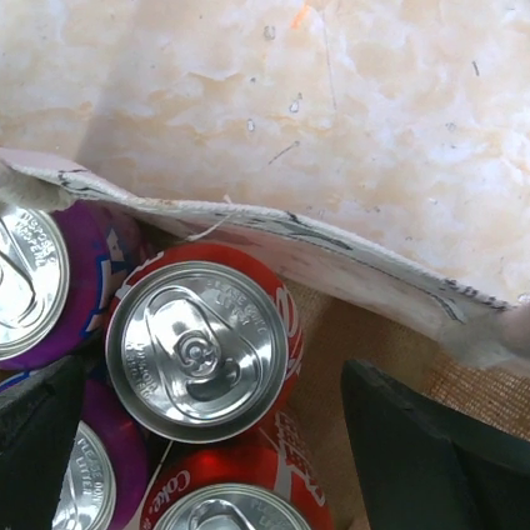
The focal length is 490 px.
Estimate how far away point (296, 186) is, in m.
0.25
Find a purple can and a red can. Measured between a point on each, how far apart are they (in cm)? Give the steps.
Purple can: at (8, 284), depth ≈ 14.4 cm
Red can: at (235, 519), depth ≈ 14.5 cm
Offset in the image plane ≈ 9.7 cm
Depth offset = 14.5 − 14.4 = 0.1 cm
Total distance = √(offset in the image plane² + depth offset²) = √(9.7² + 0.1²) = 9.7 cm
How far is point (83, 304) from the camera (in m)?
0.15
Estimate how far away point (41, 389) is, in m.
0.12
